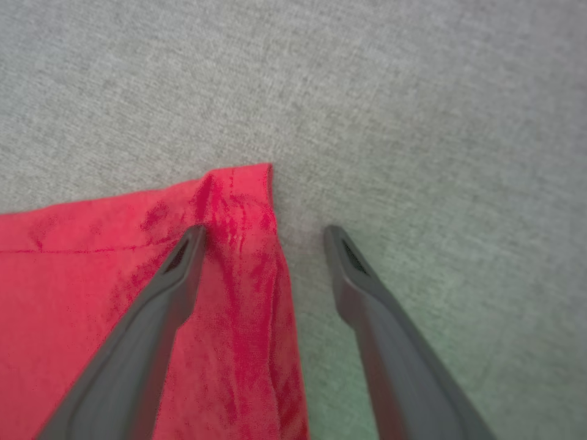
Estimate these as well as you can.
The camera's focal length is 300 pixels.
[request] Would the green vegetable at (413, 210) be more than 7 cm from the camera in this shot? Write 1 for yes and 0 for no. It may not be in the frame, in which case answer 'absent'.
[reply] absent
